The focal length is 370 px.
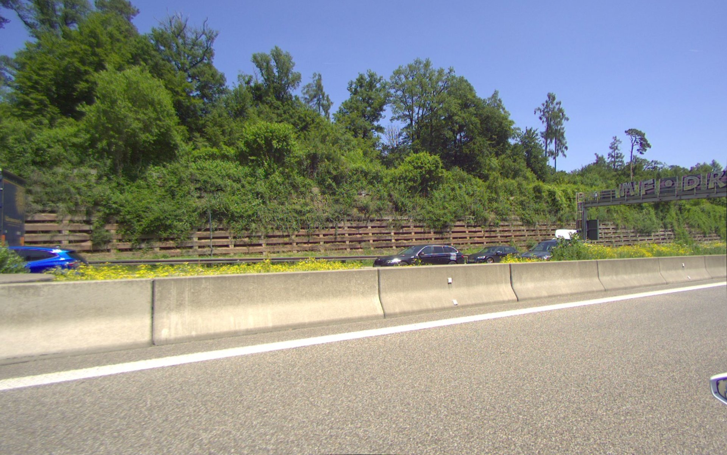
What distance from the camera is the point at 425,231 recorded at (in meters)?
36.7

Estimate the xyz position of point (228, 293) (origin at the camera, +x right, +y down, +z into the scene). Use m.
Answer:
(-1.99, 0.88, 5.40)

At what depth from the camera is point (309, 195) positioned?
31.5 meters

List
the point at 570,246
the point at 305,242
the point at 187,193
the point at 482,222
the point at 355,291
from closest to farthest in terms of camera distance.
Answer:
the point at 355,291 < the point at 570,246 < the point at 187,193 < the point at 305,242 < the point at 482,222

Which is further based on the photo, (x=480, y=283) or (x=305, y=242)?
(x=305, y=242)

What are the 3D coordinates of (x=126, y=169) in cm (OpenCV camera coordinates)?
(-1611, -391, 2506)

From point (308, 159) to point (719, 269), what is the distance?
2630 cm

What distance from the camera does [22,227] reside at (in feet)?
45.0

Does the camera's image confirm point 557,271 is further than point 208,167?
No

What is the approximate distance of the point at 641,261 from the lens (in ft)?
37.9

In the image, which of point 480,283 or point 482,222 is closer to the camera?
point 480,283

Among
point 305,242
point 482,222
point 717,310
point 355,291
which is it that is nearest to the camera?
point 355,291

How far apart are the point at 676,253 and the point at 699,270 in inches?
58.2

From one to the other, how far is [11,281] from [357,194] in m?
30.0

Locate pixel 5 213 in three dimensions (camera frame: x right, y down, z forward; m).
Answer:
(-13.09, -0.58, 13.53)

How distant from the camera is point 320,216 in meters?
31.3

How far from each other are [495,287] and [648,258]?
7206 millimetres

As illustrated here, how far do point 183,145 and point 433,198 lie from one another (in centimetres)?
2323

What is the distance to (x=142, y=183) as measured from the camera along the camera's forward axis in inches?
997

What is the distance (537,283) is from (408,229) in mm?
27270

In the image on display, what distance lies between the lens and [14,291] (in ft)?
13.9

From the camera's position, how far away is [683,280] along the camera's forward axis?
475 inches

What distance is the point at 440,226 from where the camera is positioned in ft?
124
